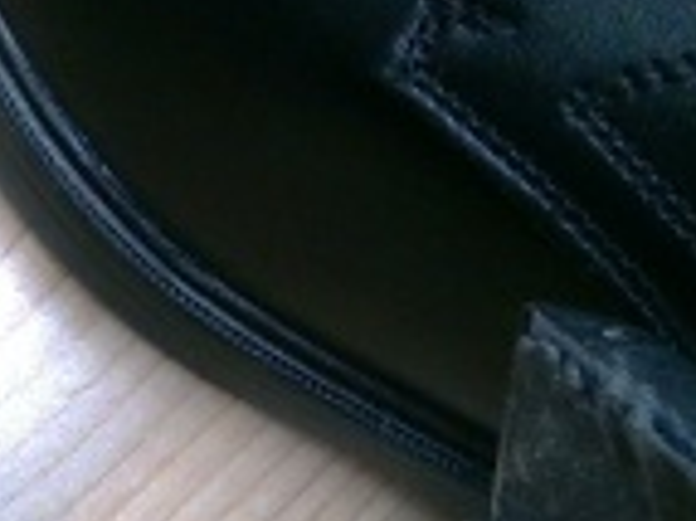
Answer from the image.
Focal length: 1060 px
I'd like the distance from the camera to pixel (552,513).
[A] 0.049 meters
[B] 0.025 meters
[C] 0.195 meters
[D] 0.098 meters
[D] 0.098 meters
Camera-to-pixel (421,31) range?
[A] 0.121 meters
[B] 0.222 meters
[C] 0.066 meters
[A] 0.121 meters
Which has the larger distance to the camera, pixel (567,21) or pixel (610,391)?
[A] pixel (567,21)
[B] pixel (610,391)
[A] pixel (567,21)
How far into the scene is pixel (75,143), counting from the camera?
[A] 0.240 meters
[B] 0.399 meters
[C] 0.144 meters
[C] 0.144 meters
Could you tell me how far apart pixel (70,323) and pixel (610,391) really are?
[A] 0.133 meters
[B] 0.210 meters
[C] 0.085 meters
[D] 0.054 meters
[C] 0.085 meters
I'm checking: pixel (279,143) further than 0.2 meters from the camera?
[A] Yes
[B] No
[B] No
